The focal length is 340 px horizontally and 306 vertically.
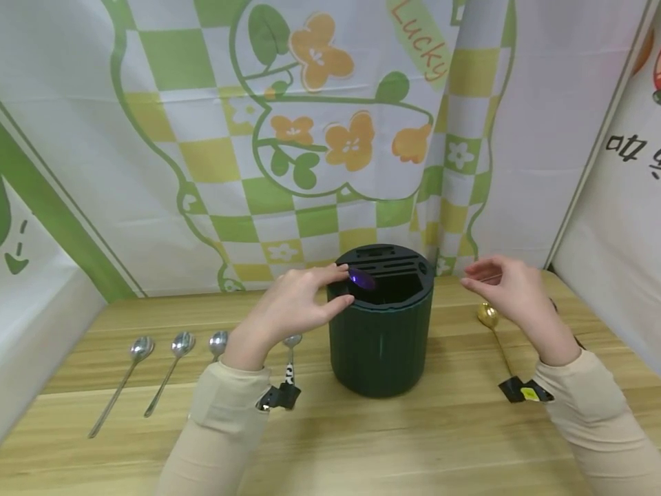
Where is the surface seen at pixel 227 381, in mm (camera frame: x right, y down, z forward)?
(-101, 145, 336)

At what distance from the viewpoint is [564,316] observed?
641 millimetres

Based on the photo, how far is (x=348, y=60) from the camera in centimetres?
44.3

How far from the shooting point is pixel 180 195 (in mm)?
552

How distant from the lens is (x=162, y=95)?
456mm

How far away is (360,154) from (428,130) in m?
0.12

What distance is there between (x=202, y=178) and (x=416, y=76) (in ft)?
1.17

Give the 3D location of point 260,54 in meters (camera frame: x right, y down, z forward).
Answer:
(-0.089, -0.274, 0.434)

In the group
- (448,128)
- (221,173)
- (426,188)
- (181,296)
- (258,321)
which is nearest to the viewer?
(258,321)

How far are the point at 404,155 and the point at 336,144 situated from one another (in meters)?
0.12

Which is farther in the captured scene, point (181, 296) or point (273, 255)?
point (181, 296)

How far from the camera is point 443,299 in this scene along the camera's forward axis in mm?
700

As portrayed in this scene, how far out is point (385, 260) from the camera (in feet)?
1.60

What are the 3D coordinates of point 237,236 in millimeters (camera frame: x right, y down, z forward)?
(-164, -23, 606)

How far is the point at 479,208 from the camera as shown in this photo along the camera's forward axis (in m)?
0.65

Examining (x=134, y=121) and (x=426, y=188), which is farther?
(x=426, y=188)

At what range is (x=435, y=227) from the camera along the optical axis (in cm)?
72.9

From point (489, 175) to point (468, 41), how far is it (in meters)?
0.25

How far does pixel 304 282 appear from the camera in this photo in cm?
38.5

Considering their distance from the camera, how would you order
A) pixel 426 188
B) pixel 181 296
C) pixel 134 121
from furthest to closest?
pixel 181 296 > pixel 426 188 > pixel 134 121

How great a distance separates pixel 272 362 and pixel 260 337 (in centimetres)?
26.4

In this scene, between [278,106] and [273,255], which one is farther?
[273,255]

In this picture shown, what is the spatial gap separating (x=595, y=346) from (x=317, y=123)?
624 millimetres
